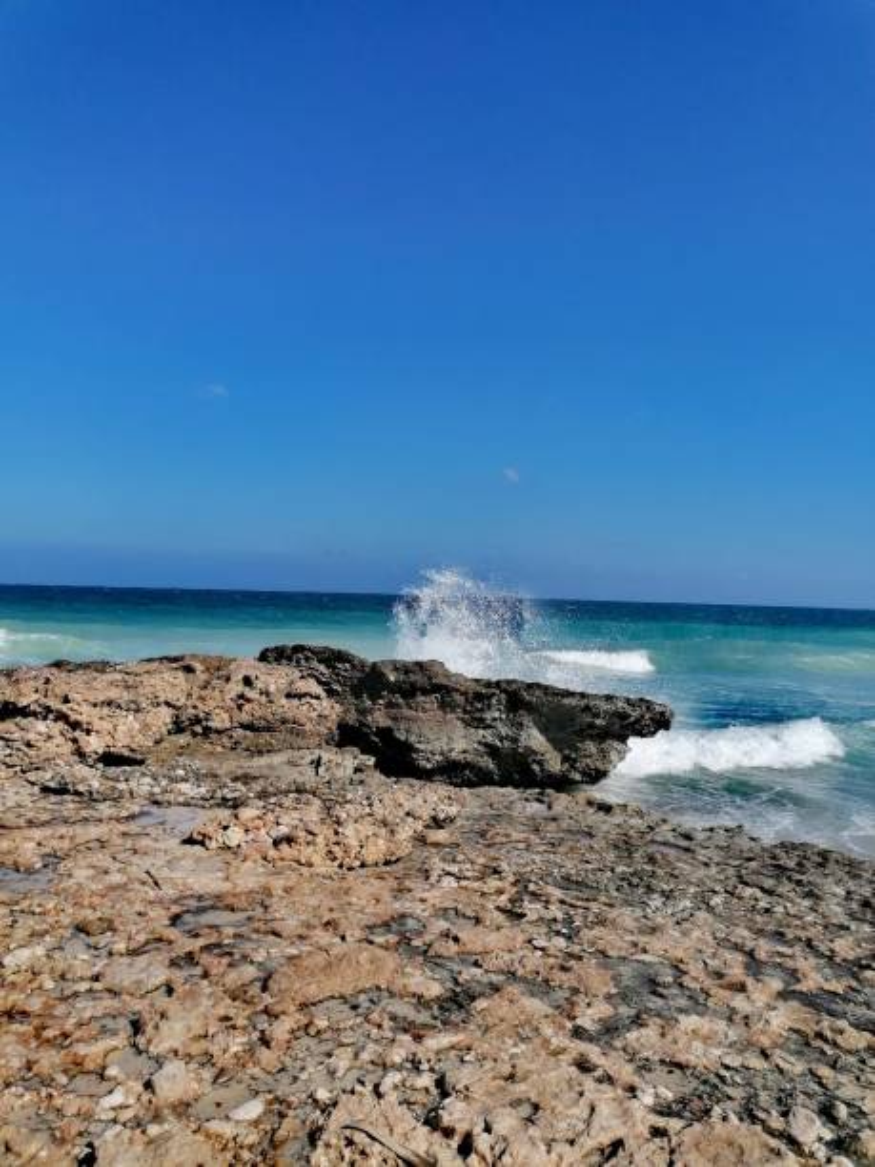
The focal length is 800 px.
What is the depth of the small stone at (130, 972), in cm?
334.8
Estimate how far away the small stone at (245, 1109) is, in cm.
254.3
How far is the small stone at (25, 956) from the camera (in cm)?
337.3
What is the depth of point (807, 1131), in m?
2.707
